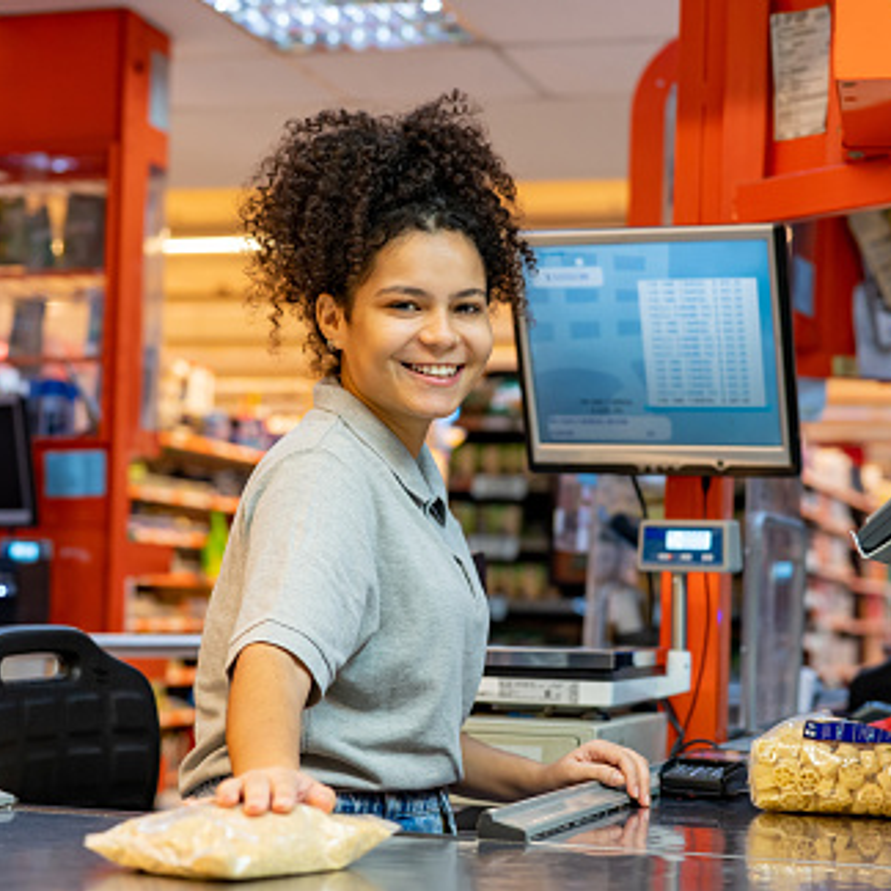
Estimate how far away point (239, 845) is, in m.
1.368
